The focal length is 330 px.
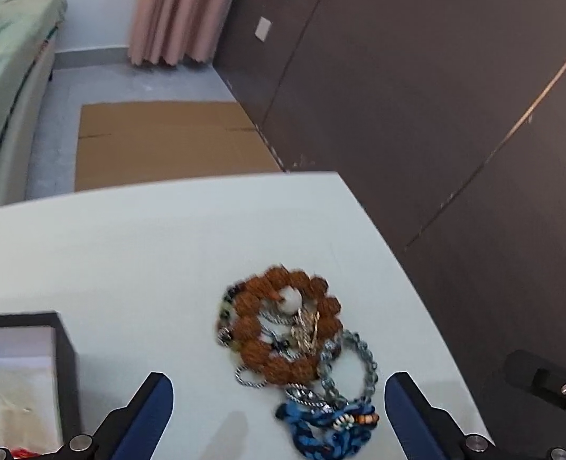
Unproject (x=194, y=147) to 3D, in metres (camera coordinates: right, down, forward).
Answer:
(-0.295, -0.287, 1.061)

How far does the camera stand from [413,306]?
296 millimetres

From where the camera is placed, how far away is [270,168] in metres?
1.12

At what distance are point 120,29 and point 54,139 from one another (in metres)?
0.75

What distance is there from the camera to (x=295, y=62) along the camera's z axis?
1009 mm

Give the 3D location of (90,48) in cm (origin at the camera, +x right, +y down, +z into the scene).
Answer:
(-90.4, -93.0, 120.0)

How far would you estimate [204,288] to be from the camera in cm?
23.4

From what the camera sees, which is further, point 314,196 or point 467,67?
point 467,67

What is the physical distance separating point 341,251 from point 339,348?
0.11 metres

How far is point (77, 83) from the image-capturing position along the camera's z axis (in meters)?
1.14

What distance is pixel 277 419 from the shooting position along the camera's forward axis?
0.19 m

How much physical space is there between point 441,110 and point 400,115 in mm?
112

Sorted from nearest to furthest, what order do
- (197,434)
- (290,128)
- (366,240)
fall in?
(197,434)
(366,240)
(290,128)

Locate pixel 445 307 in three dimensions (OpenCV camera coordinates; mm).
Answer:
(358, 157, 635)

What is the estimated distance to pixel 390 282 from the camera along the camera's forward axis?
1.006 ft

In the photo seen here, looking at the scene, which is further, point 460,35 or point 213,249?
point 460,35

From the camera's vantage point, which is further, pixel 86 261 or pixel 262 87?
pixel 262 87

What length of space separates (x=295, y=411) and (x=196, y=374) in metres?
0.07

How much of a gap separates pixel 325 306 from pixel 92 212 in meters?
0.21

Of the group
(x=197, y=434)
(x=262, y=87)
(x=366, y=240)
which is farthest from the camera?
(x=262, y=87)

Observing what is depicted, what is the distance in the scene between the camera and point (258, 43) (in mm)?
1179

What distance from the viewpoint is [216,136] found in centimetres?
114.6

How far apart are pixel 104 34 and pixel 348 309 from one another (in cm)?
166.2
